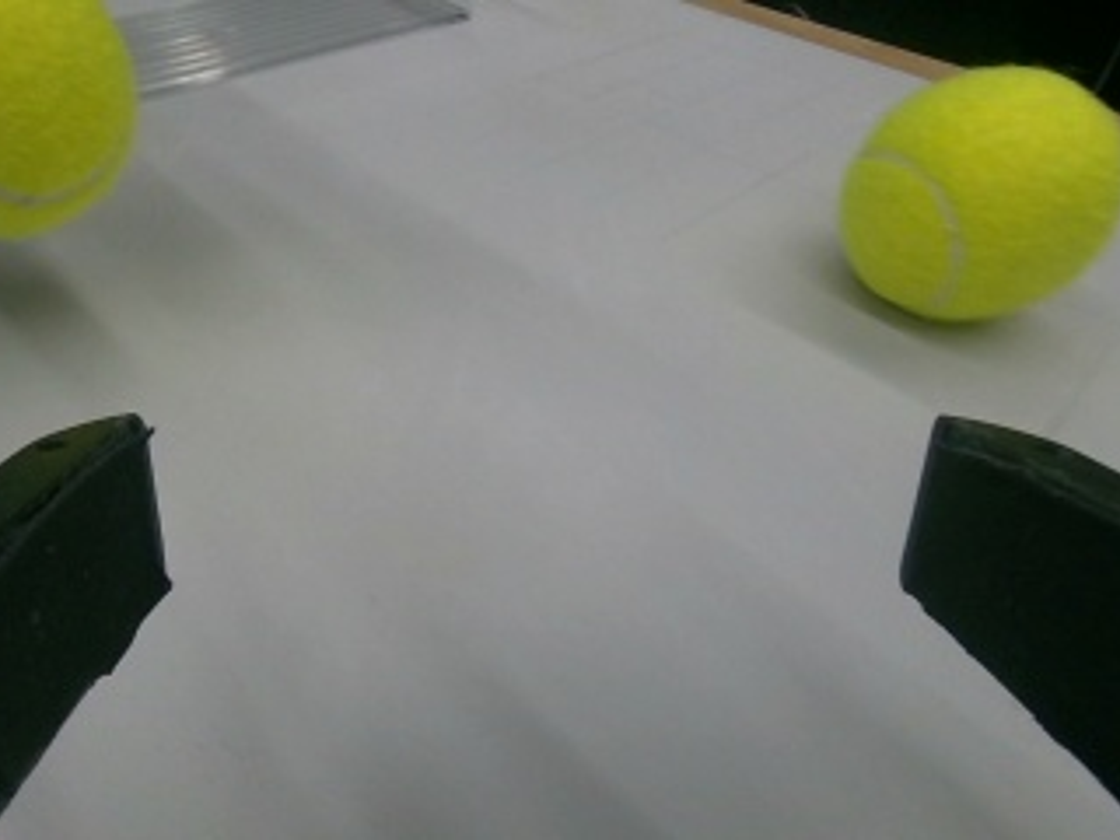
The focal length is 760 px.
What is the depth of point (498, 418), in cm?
18.7
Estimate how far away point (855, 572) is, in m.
0.159
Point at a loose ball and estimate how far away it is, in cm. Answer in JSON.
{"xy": [981, 194], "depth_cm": 18.2}
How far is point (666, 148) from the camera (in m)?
0.297
